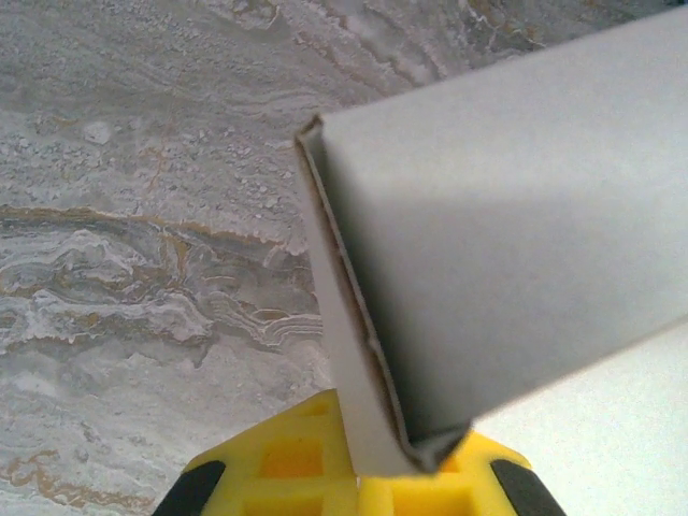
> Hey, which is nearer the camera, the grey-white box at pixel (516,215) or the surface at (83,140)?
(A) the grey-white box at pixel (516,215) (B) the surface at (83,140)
(A)
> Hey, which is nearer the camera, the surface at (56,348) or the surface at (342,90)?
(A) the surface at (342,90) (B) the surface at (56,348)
(B)
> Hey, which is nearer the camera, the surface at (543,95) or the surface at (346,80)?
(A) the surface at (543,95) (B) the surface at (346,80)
(A)
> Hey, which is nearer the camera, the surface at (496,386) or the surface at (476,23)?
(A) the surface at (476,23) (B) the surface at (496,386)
(B)
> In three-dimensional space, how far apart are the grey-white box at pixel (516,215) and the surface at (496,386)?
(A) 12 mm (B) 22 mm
(B)
